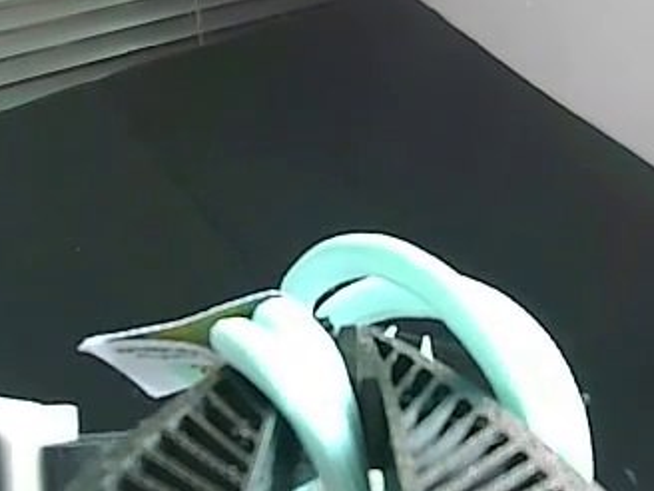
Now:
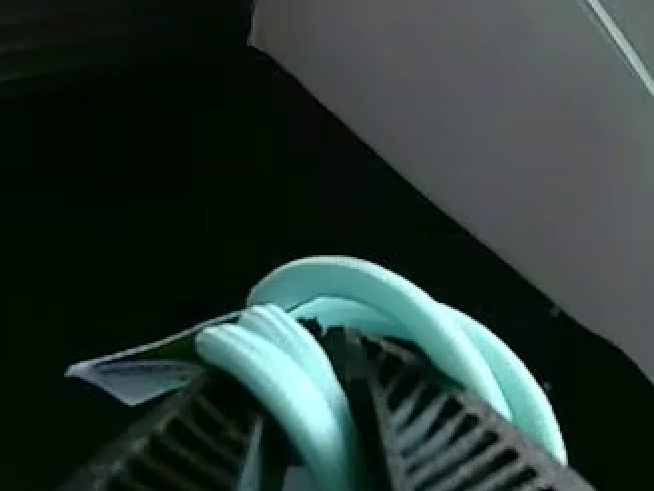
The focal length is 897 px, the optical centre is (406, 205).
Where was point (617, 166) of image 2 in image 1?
out of view
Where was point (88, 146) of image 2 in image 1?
[275, 80]
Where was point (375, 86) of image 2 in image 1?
[507, 11]
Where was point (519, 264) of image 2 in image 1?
[639, 150]
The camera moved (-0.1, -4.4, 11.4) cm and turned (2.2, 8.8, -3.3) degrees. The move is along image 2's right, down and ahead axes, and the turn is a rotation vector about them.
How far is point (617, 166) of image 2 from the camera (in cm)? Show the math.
Match in image 1: out of view, so can't triangulate
Depth by eye ≈ 48.3 cm
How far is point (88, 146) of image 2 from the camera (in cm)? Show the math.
Match in image 1: (275, 80)
Lens distortion: small
Corrected for the turn = (275, 80) rotated by (-2.2, -8.8, 3.3) degrees = (138, 100)
Disparity in x = 138 - 88 = 50 px
Pixels from centre = 138 - 406 = -268 px
Depth = (focal length · move right - pixels from centre · move ahead) / disparity = (897 · (-0.1) - (-268) · 11.4) / 50 = (-89.7 - (-3055.2)) / 50 = 2965.5 / 50 = 59.3 cm
